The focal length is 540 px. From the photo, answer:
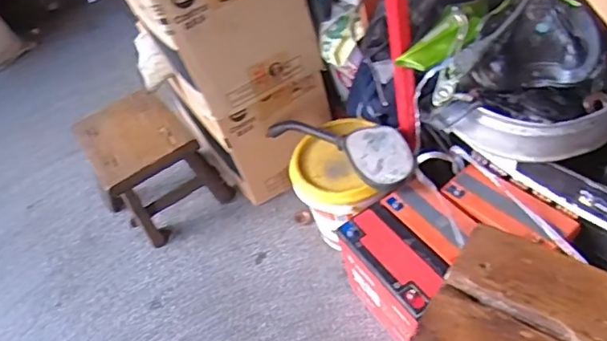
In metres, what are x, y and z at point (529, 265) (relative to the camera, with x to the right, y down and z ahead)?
(0.172, 0.072, 0.400)

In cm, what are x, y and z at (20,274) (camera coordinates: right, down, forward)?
(-53.4, 19.8, 105.2)

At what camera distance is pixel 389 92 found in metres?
0.798

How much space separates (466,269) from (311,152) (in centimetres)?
48.8

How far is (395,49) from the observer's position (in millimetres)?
723

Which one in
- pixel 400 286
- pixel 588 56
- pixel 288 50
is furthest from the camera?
pixel 288 50

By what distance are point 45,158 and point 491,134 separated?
40.48 inches

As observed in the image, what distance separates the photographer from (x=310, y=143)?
0.884 m

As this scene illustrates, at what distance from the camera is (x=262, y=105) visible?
0.924 metres

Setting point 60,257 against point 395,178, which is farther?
point 60,257

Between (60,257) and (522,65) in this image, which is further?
(60,257)

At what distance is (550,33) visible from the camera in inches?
25.29

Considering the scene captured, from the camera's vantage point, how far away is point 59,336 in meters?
0.942

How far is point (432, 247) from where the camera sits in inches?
27.63

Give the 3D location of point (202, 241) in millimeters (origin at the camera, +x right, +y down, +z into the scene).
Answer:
(-186, 131, 1012)

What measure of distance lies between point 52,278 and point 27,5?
1020 mm

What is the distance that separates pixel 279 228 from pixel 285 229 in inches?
0.45

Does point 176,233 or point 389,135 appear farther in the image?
point 176,233

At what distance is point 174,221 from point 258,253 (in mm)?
195

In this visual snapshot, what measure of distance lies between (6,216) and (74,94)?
1.251ft

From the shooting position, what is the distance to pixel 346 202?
0.801 meters

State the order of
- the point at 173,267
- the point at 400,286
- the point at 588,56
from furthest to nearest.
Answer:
the point at 173,267, the point at 400,286, the point at 588,56

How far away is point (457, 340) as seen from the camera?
1.226ft
